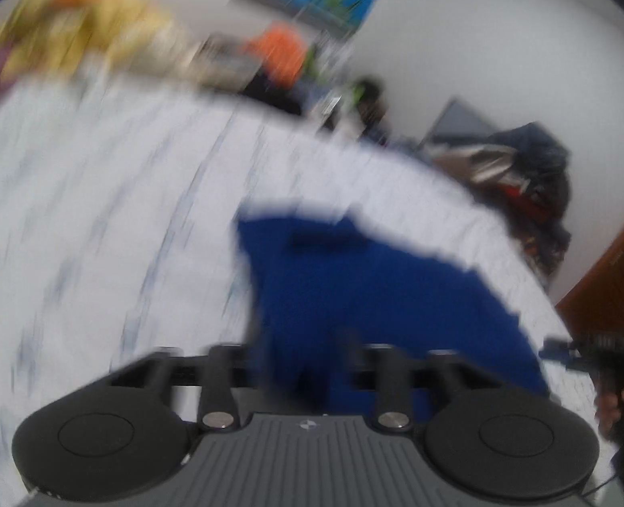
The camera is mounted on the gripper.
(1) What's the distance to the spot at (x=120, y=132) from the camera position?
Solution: 33.6 centimeters
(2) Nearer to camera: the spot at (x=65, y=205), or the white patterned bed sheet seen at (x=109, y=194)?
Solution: the spot at (x=65, y=205)
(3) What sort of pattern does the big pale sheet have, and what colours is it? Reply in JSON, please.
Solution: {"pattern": "faint broken streaks or stripes", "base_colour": "white", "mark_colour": "grey-blue"}
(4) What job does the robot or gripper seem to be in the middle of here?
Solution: Probably handling or folding a cloth on a bed
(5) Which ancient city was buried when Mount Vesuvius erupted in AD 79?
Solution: Pompeii
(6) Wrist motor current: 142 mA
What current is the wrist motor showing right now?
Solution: 142 mA
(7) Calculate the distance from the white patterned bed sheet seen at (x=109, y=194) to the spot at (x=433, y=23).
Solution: 316.0 centimeters
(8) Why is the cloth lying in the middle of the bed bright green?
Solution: It's actually dark blue.
